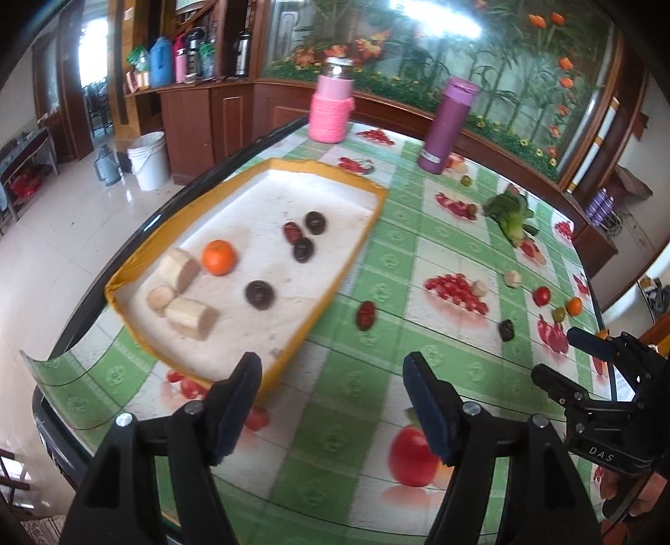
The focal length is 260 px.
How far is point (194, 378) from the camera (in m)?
0.143
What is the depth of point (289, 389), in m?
0.193
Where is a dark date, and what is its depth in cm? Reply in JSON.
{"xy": [506, 330], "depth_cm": 25.0}
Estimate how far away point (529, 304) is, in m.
0.304
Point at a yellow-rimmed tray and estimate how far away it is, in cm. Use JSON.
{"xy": [331, 288], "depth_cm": 19.7}
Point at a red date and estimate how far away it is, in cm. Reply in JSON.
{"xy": [365, 315], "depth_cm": 23.2}
